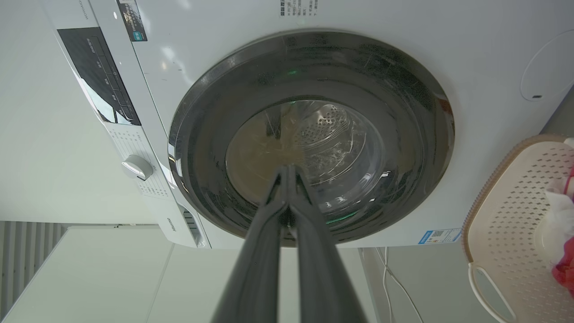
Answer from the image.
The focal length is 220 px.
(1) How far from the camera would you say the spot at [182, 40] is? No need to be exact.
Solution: approx. 30 cm
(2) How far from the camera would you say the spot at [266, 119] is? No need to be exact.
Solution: approx. 40 cm
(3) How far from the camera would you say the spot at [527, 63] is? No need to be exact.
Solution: approx. 33 cm
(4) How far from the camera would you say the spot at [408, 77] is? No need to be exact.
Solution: approx. 29 cm
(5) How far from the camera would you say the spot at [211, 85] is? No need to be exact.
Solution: approx. 29 cm
